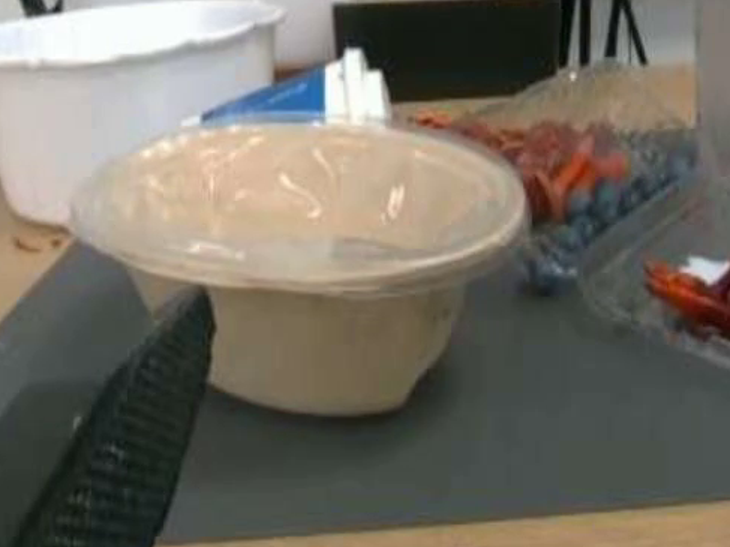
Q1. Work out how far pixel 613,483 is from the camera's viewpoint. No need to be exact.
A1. I'd say 26 cm.

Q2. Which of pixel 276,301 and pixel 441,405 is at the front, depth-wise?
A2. Closer: pixel 276,301

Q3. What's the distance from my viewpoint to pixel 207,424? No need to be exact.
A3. Close to 32 cm.

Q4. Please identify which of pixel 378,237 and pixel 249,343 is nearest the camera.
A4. It looks like pixel 249,343 is nearer.

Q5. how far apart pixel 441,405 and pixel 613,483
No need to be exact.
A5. Estimated: 8 cm.

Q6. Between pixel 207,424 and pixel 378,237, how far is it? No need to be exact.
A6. Approximately 10 cm.

